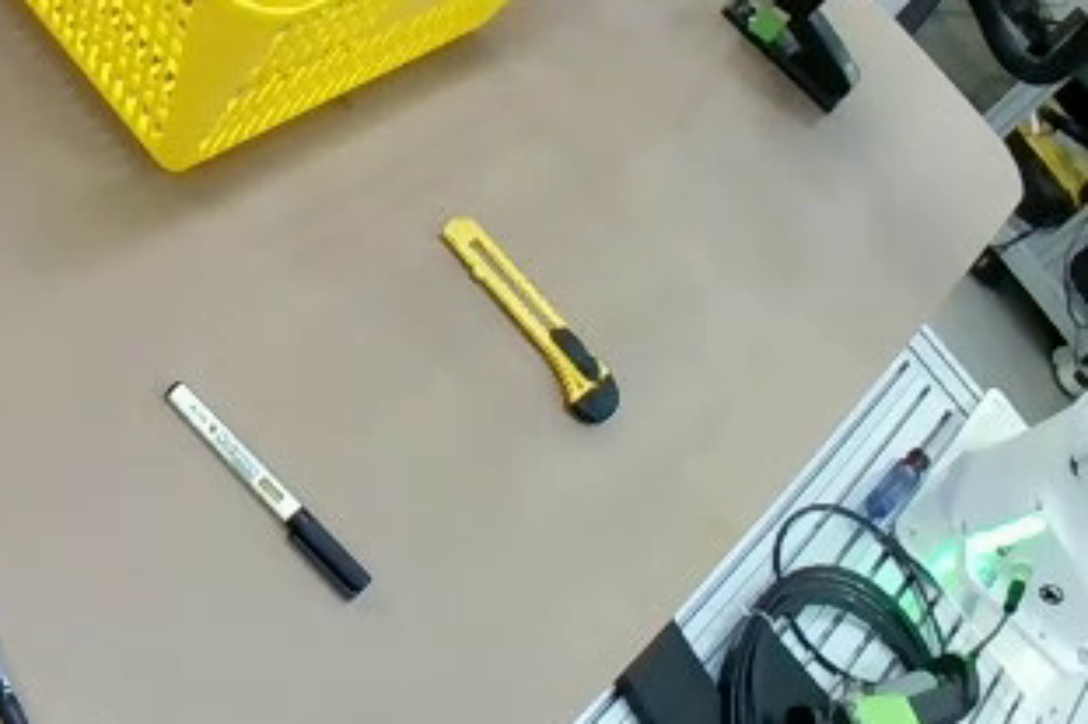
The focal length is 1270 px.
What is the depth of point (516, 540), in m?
0.66
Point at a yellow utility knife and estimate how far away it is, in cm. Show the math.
Pixel: (592, 396)
Endpoints: (461, 217), (608, 418)
Apparent size = √((608 - 461)² + (418 - 217)²) = 249 px
Physical size ≈ 14.5 cm
Distance from the camera = focal length · physical size / apparent size = 1270 · 14.5 / 249 = 74.0 cm
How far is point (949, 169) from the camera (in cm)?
99.7
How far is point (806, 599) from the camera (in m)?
0.90
